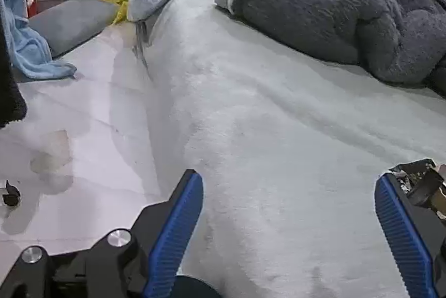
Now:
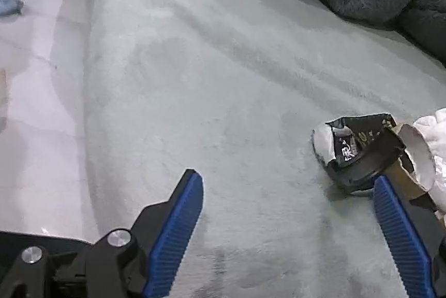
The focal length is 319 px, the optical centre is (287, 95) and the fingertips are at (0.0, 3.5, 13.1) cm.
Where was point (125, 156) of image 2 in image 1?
[244, 205]
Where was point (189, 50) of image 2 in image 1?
[280, 123]
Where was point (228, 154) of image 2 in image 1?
[327, 197]
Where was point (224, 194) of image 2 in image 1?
[321, 228]
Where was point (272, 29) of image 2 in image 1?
[335, 100]
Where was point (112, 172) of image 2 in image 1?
[232, 219]
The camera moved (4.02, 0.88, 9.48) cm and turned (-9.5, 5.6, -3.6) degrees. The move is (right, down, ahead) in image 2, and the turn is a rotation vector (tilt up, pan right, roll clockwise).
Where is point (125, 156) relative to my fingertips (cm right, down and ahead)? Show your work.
Same point in image 1: (244, 205)
Lens distortion: too large to triangulate
Depth by eye ≈ 19.7 cm
Right of the camera ≈ -11.1 cm
Down from the camera ≈ 4.3 cm
From the fingertips = (right, down, depth) − fingertips = (-11.1, 4.3, 19.7) − (0.0, 3.5, 13.1) = (-11.1, 0.8, 6.6) cm
If I closed now, would that point be between the fingertips? no
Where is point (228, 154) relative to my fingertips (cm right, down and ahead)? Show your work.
Same point in image 1: (327, 197)
Lens distortion: small
Without the rotation = (327, 197) rotated by (9.5, -5.6, 3.6) degrees = (290, 142)
Disparity in x = 290 − 228 = 62 px
Pixels from centre = 290 − 287 = 3 px
Depth = (focal length × move right − pixels from centre × move ahead) / disparity = (319 × 4.02 − 3 × 9.48) / 62 = (1282.38 − 28.44) / 62 = 1253.94 / 62 = 20.2 cm
Right of the camera = (x − centre x) × depth / focal length = (228 − 287) × 20.2 / 319 = -3.7 cm
Down from the camera = (y − centre y) × depth / focal length = (154 − 95) × 20.2 / 319 = 3.7 cm
From the fingertips = (right, down, depth) − fingertips = (-3.7, 3.7, 20.2) − (0.0, 3.5, 13.1) = (-3.7, 0.2, 7.1) cm
If I closed now, would that point be between the fingertips? no
